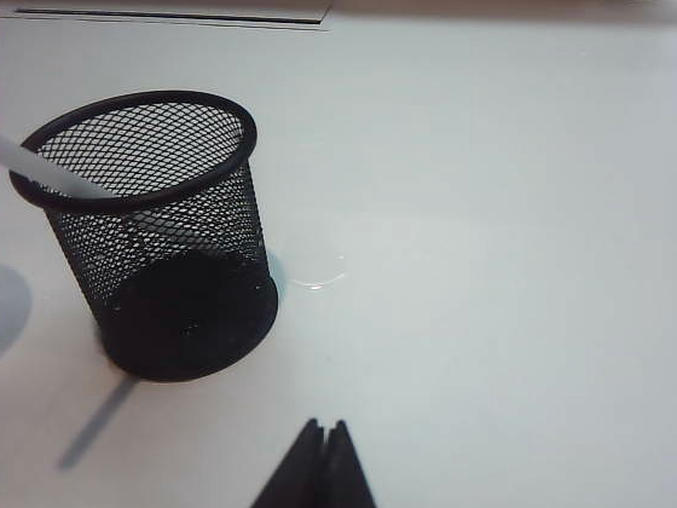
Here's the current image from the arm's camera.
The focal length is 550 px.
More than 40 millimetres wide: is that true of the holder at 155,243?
Yes.

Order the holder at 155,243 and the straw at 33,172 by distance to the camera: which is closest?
The straw.

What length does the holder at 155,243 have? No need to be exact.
Around 5 inches.

